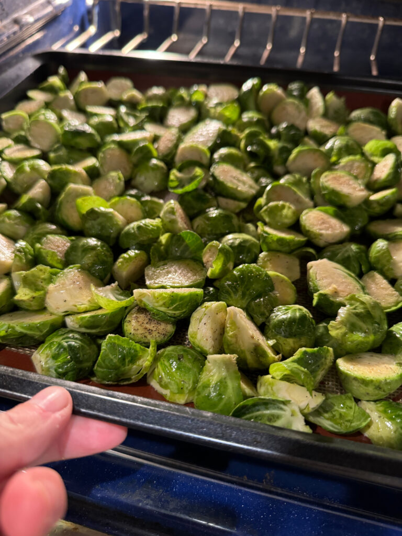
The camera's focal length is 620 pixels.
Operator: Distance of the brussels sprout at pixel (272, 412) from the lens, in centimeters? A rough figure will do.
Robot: 30 centimeters.
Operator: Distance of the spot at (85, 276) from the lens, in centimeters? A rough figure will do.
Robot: 37 centimeters.
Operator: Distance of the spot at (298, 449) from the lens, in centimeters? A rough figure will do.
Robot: 27 centimeters.
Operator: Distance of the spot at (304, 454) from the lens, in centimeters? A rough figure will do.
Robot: 27 centimeters.
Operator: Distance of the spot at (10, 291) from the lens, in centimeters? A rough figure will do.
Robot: 37 centimeters.
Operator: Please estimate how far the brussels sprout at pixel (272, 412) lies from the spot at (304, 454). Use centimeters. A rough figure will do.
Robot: 3 centimeters.
